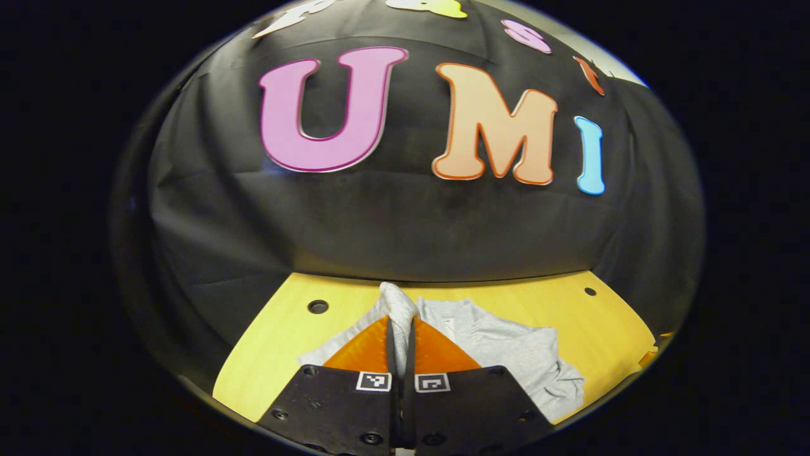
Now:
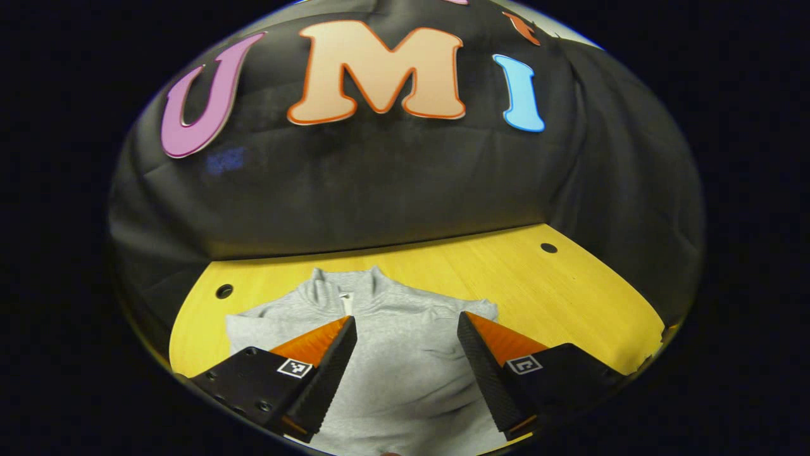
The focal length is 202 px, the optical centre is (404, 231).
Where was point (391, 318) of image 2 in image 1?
[487, 338]
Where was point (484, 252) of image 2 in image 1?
[544, 292]
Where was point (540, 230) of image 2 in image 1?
[585, 276]
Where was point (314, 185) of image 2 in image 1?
[435, 227]
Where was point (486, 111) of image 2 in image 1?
[565, 176]
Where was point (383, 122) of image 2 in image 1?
[497, 183]
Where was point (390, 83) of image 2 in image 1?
[509, 150]
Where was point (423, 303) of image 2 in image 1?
[508, 327]
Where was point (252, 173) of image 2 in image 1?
[380, 206]
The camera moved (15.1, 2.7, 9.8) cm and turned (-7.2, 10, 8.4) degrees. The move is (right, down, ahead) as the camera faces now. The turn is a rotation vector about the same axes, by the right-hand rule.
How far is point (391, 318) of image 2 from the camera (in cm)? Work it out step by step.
Same point in image 1: (487, 338)
Lens distortion: too large to triangulate
Estimated depth ≈ 25.4 cm
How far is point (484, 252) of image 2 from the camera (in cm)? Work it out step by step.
Same point in image 1: (544, 292)
Lens distortion: too large to triangulate
Estimated depth ≈ 44.3 cm
